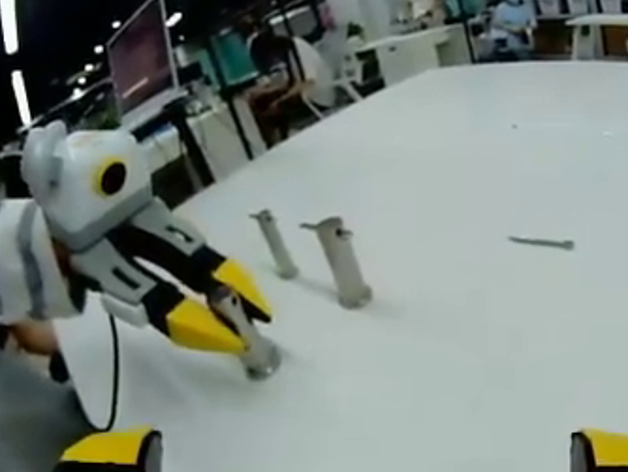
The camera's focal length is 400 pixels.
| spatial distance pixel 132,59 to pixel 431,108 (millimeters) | 699 |
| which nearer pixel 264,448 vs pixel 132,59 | pixel 264,448 |
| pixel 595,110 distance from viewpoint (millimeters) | 471 |
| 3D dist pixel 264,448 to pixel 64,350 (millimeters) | 321 |
